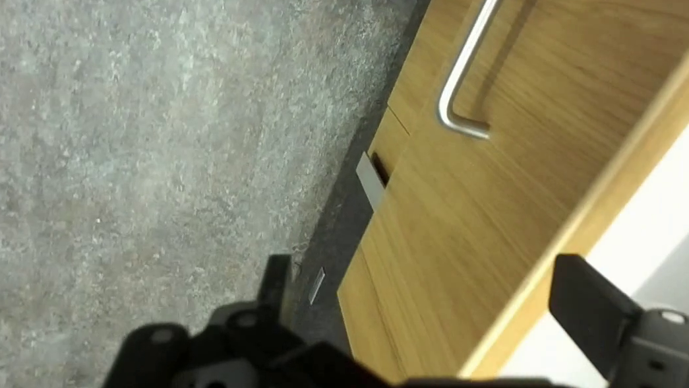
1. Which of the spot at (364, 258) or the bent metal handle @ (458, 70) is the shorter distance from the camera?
the bent metal handle @ (458, 70)
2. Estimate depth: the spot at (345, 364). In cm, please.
9.2 cm
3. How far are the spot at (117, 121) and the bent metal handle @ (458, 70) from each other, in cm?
90.6 cm
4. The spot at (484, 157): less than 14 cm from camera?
no
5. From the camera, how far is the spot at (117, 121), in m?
0.977 m
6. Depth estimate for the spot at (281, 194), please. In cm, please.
111.3 cm
